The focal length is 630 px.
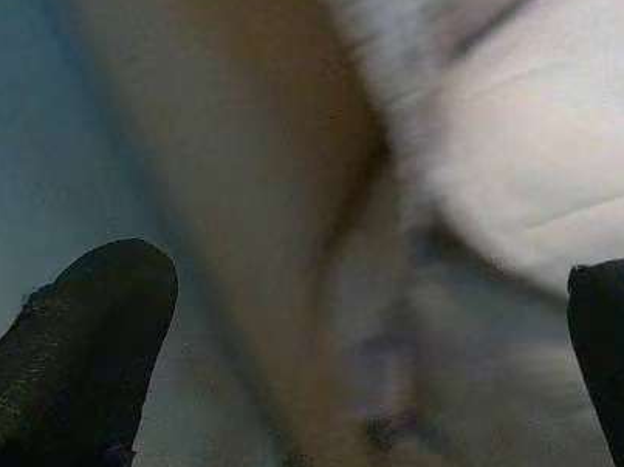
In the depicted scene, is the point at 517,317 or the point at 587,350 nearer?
the point at 587,350

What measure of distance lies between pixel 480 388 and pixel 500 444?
0.209 feet

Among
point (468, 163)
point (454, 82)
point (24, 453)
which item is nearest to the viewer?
point (24, 453)

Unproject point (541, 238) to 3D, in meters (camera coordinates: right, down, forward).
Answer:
(0.126, 0.003, 0.343)

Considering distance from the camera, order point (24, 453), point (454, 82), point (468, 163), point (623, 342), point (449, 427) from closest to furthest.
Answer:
point (24, 453) → point (623, 342) → point (468, 163) → point (454, 82) → point (449, 427)

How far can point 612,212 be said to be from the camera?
1.095 feet

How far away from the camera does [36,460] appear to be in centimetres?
6.1

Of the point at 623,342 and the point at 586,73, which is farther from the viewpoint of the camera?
the point at 586,73

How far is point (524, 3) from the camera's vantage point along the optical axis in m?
0.463

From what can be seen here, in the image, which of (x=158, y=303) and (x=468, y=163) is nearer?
(x=158, y=303)

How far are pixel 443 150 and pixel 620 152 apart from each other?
0.325 ft

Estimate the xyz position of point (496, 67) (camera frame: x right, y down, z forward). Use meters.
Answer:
(0.124, -0.112, 0.420)

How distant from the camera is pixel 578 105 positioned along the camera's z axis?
0.378m

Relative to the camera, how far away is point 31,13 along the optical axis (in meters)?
0.364

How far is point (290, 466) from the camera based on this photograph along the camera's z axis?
81.8cm

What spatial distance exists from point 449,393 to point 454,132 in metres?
0.199

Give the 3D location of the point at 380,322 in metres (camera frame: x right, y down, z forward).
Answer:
(0.039, 0.051, 0.358)

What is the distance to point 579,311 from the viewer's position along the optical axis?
97 millimetres

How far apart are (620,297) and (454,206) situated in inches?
11.05

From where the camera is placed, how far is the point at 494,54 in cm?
43.0

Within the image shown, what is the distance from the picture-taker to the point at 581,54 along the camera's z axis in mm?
409

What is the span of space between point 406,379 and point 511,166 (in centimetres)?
20.6

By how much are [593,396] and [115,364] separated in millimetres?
69
